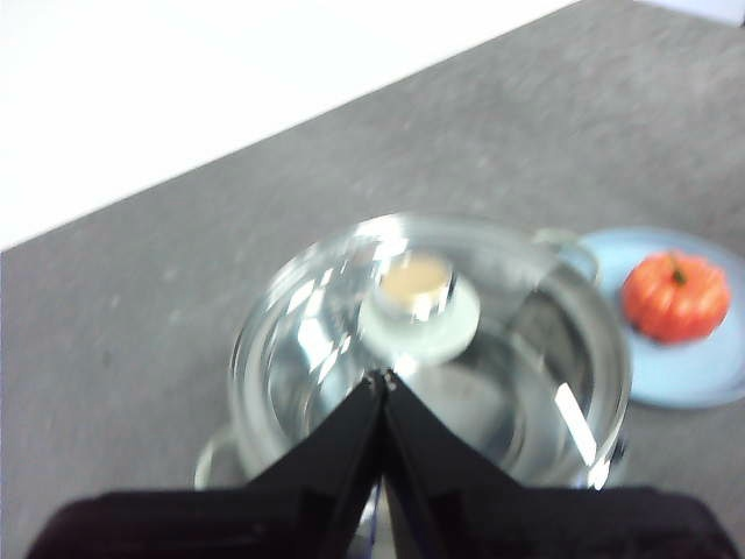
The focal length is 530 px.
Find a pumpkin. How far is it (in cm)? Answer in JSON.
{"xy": [673, 294], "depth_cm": 43.6}
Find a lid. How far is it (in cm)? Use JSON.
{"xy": [501, 337], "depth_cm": 40.7}
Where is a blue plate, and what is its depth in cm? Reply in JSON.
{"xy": [700, 373], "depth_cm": 43.9}
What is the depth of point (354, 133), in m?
0.783
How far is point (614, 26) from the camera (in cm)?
92.0
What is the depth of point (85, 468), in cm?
45.6
